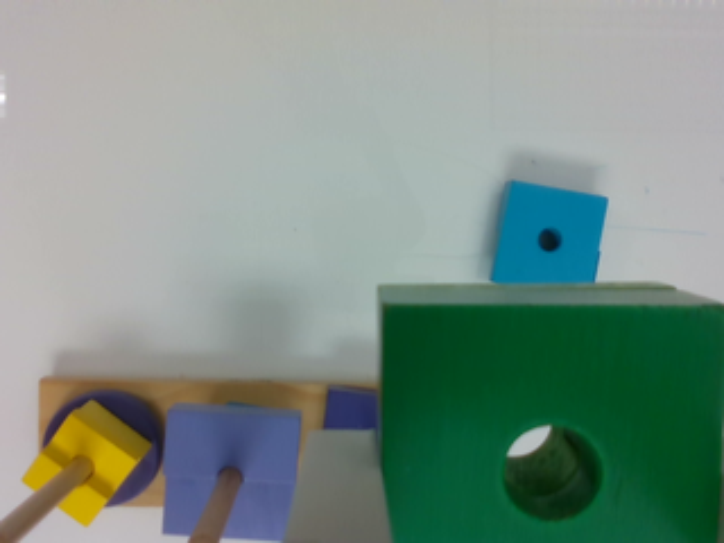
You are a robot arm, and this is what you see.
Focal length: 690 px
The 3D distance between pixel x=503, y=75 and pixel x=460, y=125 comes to 4.7 cm.
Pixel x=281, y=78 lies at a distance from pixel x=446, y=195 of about 14.4 cm.
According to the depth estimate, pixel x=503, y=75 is 49.9 cm from the camera.
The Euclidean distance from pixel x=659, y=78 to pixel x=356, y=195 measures 23.4 cm.
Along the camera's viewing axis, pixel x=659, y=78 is 50.3 cm out.
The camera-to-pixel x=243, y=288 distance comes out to 49.7 cm.
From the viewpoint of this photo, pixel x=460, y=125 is 49.9 cm away.
